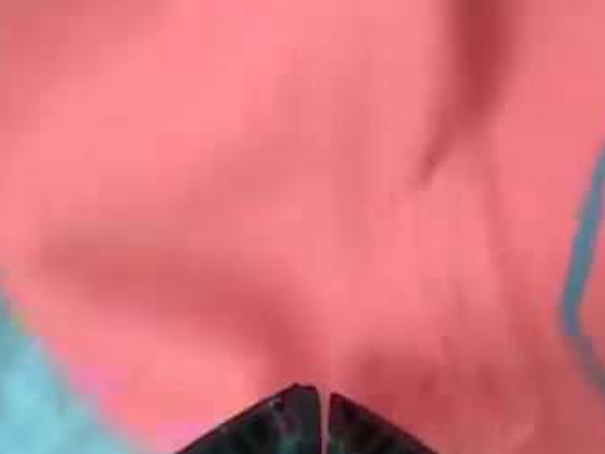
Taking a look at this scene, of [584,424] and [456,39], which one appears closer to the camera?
[456,39]

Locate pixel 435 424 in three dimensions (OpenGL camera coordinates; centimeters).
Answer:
(2.6, -3.8, -15.6)

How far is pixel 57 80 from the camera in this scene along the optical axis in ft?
0.46

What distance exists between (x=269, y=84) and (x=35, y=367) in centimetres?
6.9

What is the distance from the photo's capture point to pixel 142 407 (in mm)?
159

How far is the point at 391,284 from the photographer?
0.15 meters

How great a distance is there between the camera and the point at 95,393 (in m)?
0.16

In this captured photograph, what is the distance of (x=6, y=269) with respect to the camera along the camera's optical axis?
0.15 m

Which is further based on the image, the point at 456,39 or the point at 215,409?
the point at 215,409

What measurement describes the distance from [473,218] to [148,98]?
2.31 inches

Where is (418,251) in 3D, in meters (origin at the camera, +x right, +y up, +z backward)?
(0.021, -0.004, -0.145)

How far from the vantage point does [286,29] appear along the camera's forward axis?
135 millimetres

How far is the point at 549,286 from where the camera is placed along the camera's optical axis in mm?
147

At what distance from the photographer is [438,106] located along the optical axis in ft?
0.45

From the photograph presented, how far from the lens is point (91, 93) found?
0.461 ft

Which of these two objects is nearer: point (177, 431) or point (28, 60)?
point (28, 60)

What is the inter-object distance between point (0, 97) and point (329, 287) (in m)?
0.06

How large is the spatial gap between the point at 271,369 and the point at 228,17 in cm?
6.4

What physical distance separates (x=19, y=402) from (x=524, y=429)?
3.83 inches

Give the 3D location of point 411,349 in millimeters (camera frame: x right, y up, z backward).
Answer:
(20, -23, -151)

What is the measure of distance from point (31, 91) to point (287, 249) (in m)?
0.05
